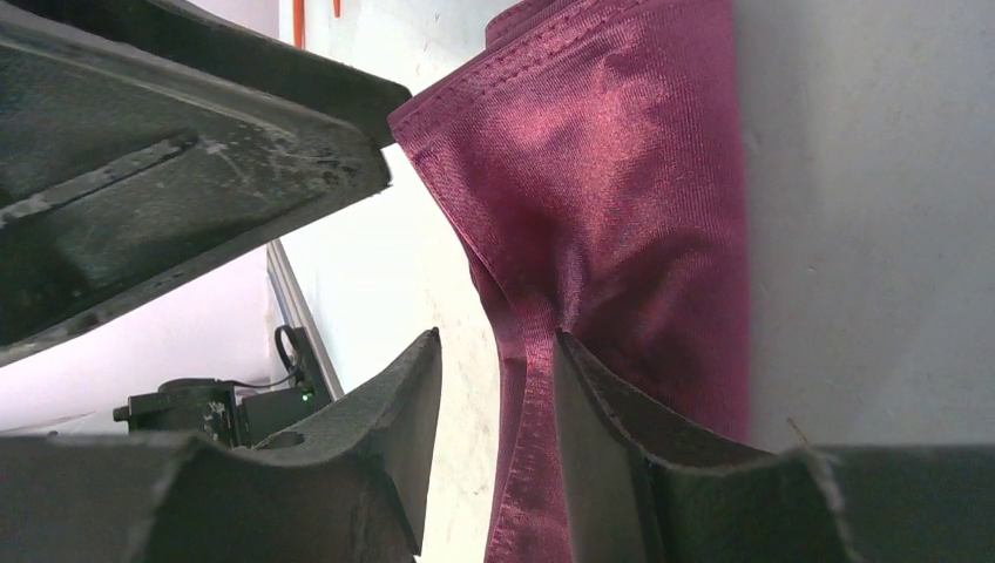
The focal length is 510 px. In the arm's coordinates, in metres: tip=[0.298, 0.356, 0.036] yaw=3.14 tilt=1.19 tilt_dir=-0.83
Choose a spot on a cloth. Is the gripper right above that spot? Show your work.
Cloth: at (568, 141)
Spot straight below the gripper: (509, 337)
Gap right in the picture ≈ 0.030 m
Gap up in the picture ≈ 0.054 m
Picture right, in the arm's axes = (cos(yaw), sin(yaw)) = (cos(3.14), sin(3.14)) = (-1.000, 0.002)
Picture up, in the arm's axes = (-sin(yaw), cos(yaw)) = (-0.002, -1.000)
Move = gap right * picture right + gap up * picture up = 0.030 * (-1.000, 0.002) + 0.054 * (-0.002, -1.000) = (-0.030, -0.054) m
Target = tip + move = (0.298, 0.356) + (-0.030, -0.054) = (0.268, 0.302) m
Length of the move = sqrt((-0.030)^2 + (-0.054)^2) = 0.062 m
Lined up (within 0.02 m)? 0.062 >= 0.02, so no
